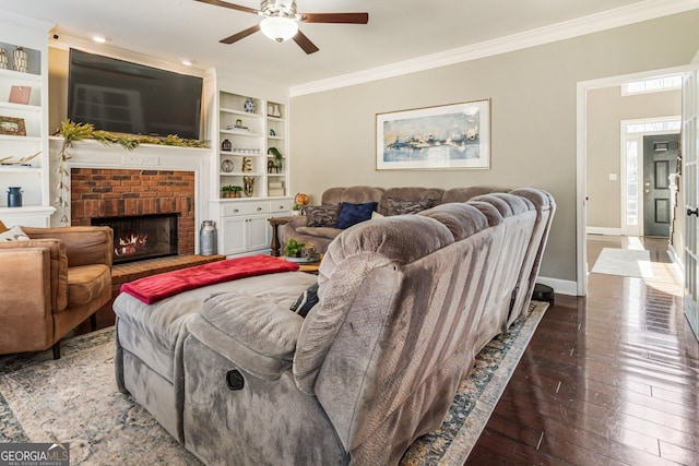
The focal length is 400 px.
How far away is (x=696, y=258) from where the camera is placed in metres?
2.94

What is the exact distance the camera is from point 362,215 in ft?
16.0

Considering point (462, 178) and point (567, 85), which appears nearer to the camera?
point (567, 85)

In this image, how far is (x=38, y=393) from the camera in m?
2.04

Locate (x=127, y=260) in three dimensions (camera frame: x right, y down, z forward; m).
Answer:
(-2.71, 0.33, 4.88)

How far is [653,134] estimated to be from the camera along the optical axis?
7.74 m

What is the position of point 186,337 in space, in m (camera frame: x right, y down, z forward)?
(-0.63, 0.40, 1.54)

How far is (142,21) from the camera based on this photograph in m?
3.71

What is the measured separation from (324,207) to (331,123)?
1.39m

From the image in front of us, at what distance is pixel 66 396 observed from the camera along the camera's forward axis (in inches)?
79.3

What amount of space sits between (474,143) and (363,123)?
160 centimetres

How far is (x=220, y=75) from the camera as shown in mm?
5270

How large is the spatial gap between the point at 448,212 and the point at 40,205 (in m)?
4.22

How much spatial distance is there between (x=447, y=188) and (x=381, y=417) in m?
3.79

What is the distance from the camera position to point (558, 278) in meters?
4.02

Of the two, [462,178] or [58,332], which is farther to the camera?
[462,178]

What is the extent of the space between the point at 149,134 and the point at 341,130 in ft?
8.02

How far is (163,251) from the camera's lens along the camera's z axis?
5254 millimetres

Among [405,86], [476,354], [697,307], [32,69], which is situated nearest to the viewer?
[476,354]

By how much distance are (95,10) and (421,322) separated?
401 cm

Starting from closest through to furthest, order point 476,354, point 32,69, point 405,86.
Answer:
1. point 476,354
2. point 32,69
3. point 405,86

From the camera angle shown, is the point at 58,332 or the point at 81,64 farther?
the point at 81,64

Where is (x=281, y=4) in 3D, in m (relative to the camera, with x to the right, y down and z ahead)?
(-0.46, -1.53, 2.68)
